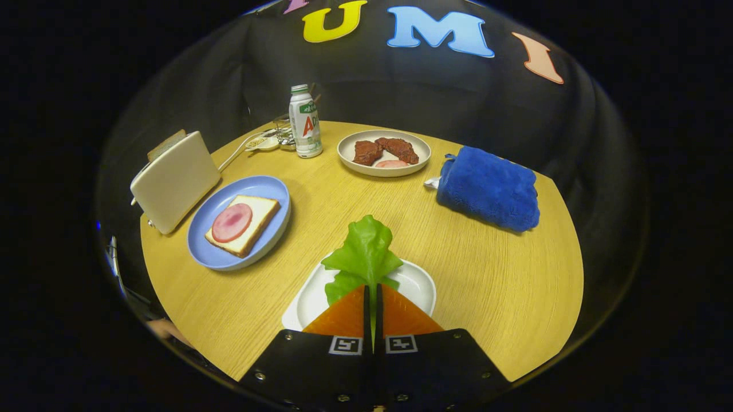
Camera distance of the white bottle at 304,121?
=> 33.7 centimetres
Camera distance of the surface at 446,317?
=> 17.0 centimetres
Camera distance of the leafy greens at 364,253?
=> 16.1 centimetres
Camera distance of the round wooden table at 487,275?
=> 20.5 centimetres
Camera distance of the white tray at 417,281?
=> 19.6 centimetres
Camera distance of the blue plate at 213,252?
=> 20.9 centimetres
